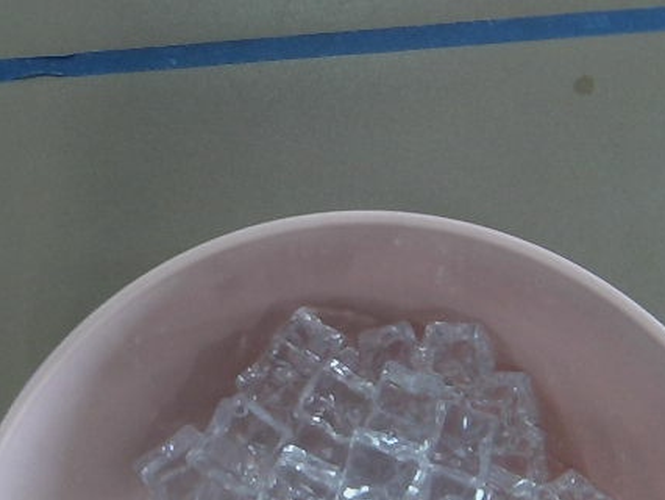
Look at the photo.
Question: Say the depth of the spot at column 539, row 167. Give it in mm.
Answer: About 289 millimeters from the camera.

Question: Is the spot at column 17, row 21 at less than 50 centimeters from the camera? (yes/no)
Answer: yes

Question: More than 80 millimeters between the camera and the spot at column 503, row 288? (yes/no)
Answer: yes

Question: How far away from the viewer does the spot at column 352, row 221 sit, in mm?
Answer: 182 millimeters from the camera.

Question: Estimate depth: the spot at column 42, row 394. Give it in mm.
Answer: About 174 millimeters from the camera.

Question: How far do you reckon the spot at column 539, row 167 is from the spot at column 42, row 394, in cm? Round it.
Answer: They're about 20 centimeters apart.

